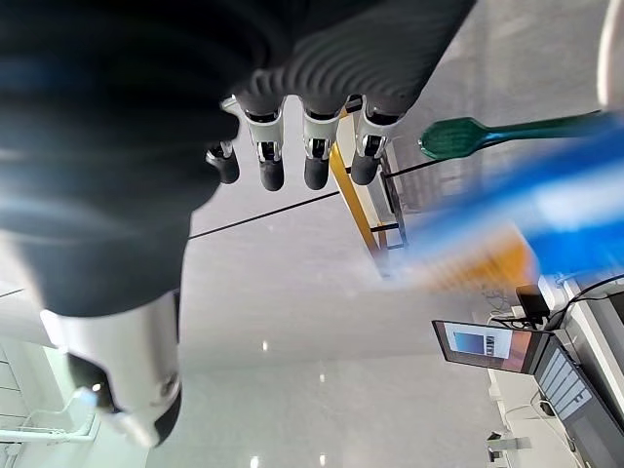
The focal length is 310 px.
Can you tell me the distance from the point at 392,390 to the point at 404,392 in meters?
0.043

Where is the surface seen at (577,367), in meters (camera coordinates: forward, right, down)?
(0.605, 0.559, 0.235)

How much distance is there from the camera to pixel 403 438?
1.117m

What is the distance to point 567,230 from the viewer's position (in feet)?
0.531

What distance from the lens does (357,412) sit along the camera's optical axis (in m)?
1.205

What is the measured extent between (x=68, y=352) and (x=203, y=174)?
5.5 centimetres

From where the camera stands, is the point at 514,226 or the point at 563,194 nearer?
the point at 563,194

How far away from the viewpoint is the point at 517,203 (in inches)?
6.24

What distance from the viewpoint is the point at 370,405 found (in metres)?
1.201

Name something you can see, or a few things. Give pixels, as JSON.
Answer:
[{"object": "green brush", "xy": [506, 129]}, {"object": "tube", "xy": [557, 210]}]

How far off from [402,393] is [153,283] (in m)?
1.314

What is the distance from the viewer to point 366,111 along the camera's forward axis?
0.141 meters

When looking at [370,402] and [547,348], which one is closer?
[547,348]

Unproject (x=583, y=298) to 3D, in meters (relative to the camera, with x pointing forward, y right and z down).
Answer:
(0.630, 0.592, 0.103)

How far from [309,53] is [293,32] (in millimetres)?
11

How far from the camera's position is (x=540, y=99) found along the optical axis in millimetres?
363

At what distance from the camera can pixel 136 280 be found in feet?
0.204

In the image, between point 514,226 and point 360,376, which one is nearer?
point 514,226
